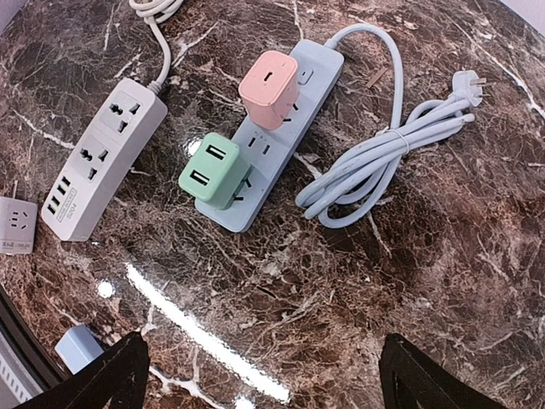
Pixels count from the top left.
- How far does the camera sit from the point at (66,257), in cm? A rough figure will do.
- Its depth is about 25 centimetres.
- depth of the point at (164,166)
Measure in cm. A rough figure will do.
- About 25 centimetres.
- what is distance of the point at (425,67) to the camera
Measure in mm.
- It's 238 millimetres away.
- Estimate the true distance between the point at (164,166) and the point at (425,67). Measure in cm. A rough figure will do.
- Just about 27 centimetres.
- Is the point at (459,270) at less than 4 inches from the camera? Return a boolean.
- false
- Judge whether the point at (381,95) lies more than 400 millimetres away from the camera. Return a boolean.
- false
